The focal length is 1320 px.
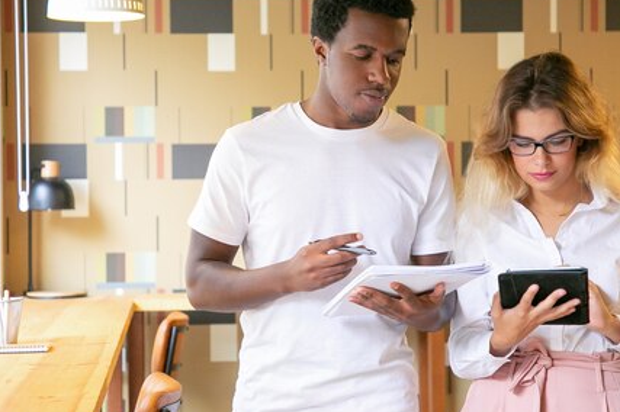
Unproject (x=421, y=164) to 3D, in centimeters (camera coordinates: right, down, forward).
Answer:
(21, -8, 246)

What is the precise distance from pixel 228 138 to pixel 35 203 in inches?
114

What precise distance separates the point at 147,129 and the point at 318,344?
330 centimetres

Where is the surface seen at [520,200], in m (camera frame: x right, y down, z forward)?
(0.41, -0.01, 2.58)

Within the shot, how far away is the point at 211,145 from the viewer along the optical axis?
556cm

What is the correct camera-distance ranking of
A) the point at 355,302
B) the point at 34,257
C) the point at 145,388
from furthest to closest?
the point at 34,257 → the point at 145,388 → the point at 355,302

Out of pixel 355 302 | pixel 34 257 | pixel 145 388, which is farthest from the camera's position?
pixel 34 257

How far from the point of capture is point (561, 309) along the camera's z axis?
232cm

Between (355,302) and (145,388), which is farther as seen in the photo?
(145,388)

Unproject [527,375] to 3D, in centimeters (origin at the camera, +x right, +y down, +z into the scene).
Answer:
(40, 31, 246)

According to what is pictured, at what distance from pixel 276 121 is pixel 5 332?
1.47m

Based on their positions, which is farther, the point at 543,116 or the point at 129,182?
the point at 129,182

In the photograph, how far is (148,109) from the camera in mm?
5532

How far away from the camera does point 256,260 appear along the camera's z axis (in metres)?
2.46

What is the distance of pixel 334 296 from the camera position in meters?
2.40

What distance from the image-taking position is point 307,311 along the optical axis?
2387 mm

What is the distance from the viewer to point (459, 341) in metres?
2.55

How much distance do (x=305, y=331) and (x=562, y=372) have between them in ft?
1.59

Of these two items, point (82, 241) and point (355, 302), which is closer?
point (355, 302)

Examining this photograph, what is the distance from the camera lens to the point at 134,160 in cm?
555

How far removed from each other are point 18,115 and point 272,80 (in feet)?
3.52

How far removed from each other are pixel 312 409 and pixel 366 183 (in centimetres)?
42

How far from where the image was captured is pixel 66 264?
5.53 meters
